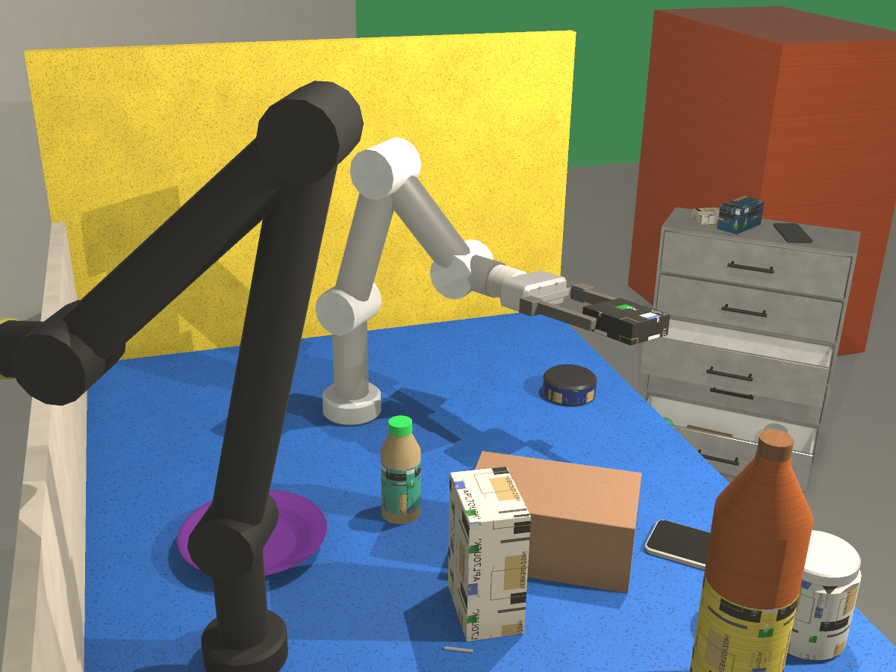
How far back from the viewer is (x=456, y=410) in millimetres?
1572

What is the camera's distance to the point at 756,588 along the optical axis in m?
0.919

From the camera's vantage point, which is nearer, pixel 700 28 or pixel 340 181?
pixel 340 181

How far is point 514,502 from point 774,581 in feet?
0.912

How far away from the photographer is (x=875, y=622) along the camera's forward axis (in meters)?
2.470

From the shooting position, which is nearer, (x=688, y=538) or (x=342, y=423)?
(x=688, y=538)

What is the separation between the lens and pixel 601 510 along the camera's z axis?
1.175m

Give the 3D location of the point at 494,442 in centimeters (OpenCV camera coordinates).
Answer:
(6.9, 15.6, 148.7)

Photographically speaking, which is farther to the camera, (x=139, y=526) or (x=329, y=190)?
(x=139, y=526)

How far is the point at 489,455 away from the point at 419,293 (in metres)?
0.608

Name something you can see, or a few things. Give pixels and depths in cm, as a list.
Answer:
- bottle (400, 473): 126.8 cm

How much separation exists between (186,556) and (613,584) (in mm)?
505

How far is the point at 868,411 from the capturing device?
134.83 inches

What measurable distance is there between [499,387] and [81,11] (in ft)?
10.218

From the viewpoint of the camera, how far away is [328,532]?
1.282 meters

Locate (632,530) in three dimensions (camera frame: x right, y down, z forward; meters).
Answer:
(0.209, 0.220, 1.145)

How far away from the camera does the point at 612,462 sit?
1.441 m

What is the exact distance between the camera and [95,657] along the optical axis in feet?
3.534
